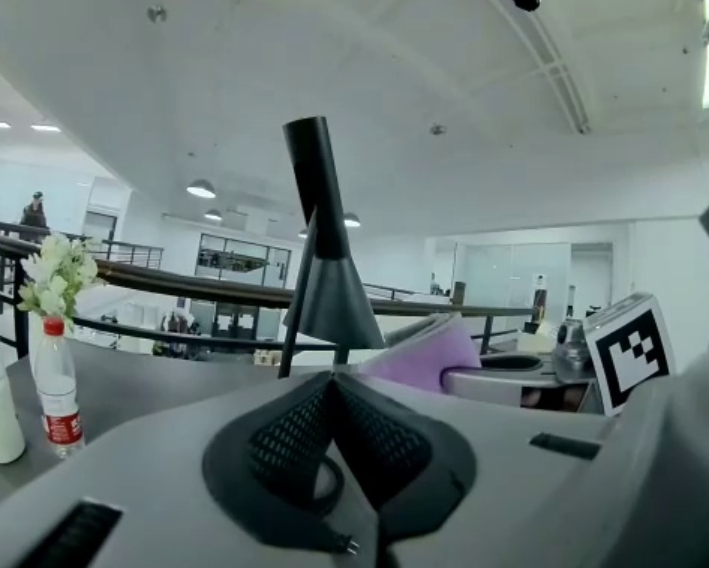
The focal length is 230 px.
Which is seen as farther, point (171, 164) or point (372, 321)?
point (171, 164)

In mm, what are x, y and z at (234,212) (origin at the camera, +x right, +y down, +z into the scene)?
(-3176, -1874, 5297)

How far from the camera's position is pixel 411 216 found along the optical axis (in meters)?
4.365

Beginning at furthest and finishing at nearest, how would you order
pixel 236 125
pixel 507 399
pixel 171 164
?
pixel 171 164 → pixel 236 125 → pixel 507 399

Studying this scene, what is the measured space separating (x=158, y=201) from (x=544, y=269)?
346.38 inches

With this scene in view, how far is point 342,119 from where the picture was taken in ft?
9.257

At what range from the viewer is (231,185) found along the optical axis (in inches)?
184.21

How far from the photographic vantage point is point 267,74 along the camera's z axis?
6.488ft

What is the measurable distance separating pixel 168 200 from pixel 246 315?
13.675 feet

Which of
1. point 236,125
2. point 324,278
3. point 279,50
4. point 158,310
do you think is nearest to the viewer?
point 324,278

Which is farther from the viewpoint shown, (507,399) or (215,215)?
(215,215)

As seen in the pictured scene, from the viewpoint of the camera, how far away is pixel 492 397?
17.2 centimetres

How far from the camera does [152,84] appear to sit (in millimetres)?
1628

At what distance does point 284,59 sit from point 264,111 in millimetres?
977

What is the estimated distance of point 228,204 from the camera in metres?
5.187

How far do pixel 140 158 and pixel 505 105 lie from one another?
6139 mm

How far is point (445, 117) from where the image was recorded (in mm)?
2557

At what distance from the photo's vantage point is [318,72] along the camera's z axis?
2.038m

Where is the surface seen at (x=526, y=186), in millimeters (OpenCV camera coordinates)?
(2416, -1273, 2567)

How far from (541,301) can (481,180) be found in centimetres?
203.3

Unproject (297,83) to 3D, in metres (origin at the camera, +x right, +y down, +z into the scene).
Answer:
(-0.693, -2.566, 2.178)

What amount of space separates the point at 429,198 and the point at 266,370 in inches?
164.62

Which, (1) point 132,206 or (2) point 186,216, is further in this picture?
(2) point 186,216
